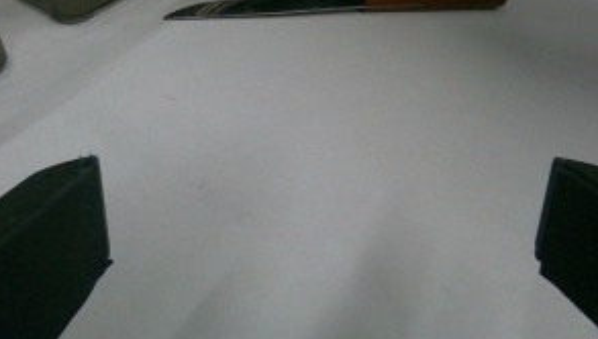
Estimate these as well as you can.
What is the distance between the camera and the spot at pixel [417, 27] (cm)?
It's roughly 24.9 cm from the lens.
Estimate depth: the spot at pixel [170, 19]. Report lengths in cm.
It's roughly 21.2 cm from the lens.
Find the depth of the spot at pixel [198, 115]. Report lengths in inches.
Somewhere near 7.0 in.
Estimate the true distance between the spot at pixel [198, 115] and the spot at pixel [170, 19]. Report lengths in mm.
Roughly 67 mm.
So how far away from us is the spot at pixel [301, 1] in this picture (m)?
It's about 0.236 m away.
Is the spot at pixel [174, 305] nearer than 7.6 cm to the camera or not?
No.
